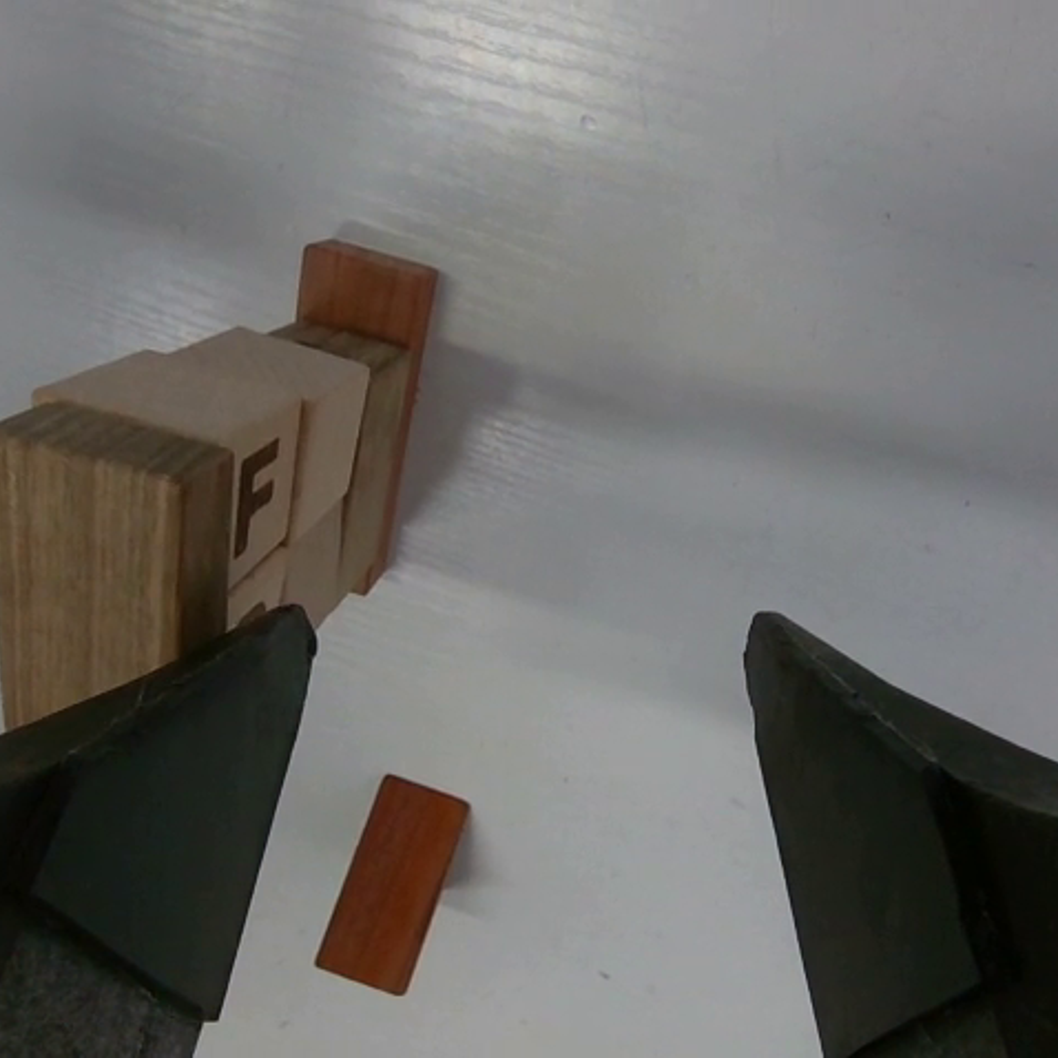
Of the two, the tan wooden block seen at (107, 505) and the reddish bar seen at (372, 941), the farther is the reddish bar.
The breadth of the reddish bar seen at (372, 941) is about 3 cm.
